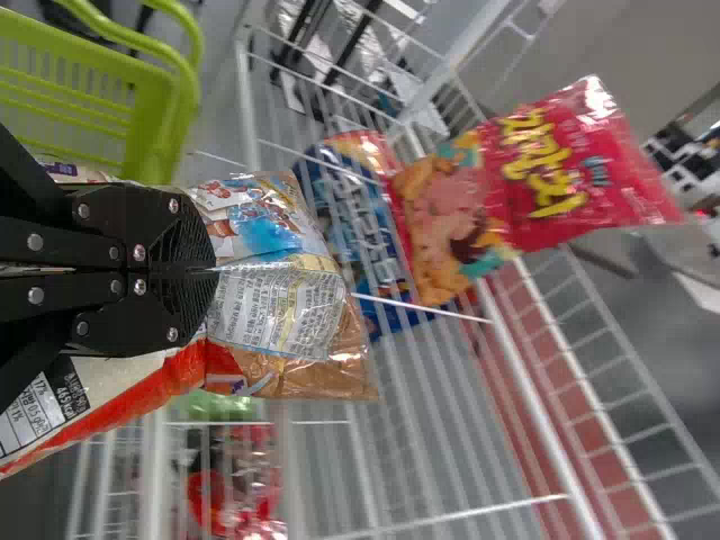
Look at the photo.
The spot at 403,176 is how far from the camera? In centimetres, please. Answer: 46.0 centimetres.
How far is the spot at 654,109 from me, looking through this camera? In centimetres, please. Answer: 201.8 centimetres.
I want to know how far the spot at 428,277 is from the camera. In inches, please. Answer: 15.8 inches.
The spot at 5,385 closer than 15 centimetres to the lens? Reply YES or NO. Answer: YES.
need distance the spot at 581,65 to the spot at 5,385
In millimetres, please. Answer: 2180 millimetres.
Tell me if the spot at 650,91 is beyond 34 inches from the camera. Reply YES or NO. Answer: YES.
